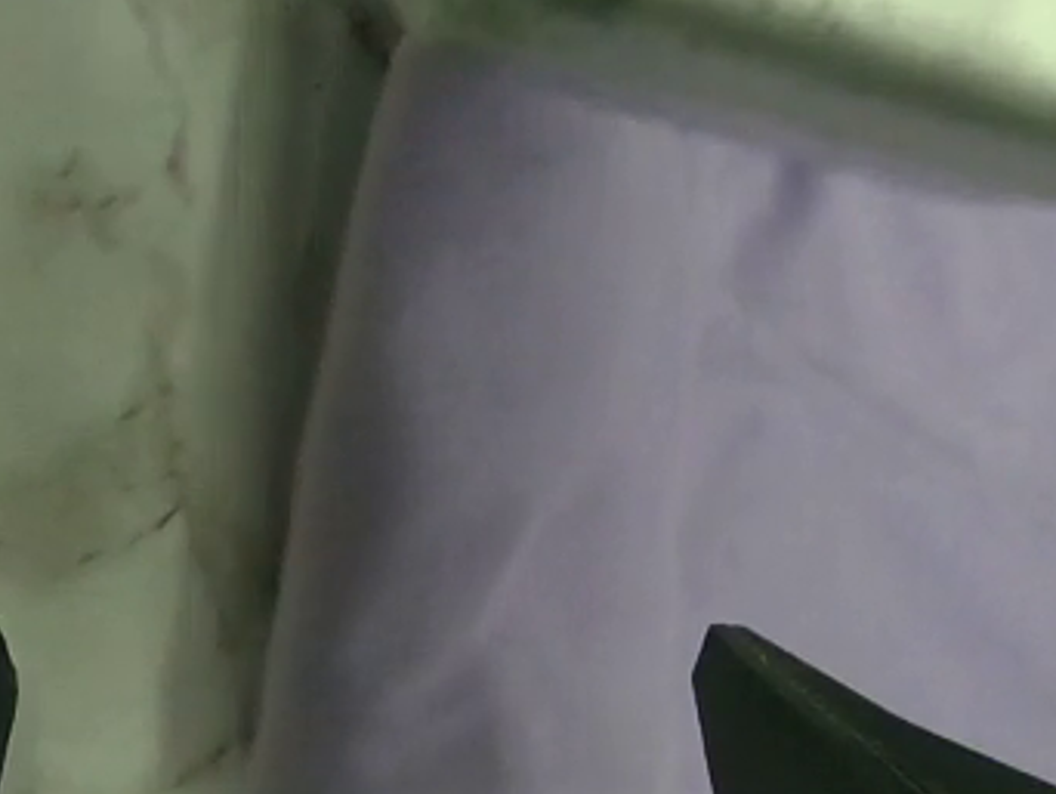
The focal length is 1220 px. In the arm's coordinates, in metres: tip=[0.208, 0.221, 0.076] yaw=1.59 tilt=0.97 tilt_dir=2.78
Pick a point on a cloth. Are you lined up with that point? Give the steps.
Cloth: at (668, 381)
Spot straight below the gripper: (179, 616)
Gap right in the picture ≈ 0.075 m
Gap up in the picture ≈ 0.040 m
Picture right, in the arm's axes = (cos(yaw), sin(yaw)) = (cos(1.59), sin(1.59)) = (-0.019, 1.000)
Picture up, in the arm's axes = (-sin(yaw), cos(yaw)) = (-1.000, -0.019)
Move = gap right · picture right + gap up · picture up = 0.075 · (-0.019, 1.000) + 0.040 · (-1.000, -0.019) = (-0.041, 0.074) m
Target = tip + move = (0.208, 0.221) + (-0.041, 0.074) = (0.167, 0.295) m
Distance to move = √((-0.041)² + 0.074²) = 0.085 m
Lined up (within 0.02 m)? 0.085 ≥ 0.02, so no
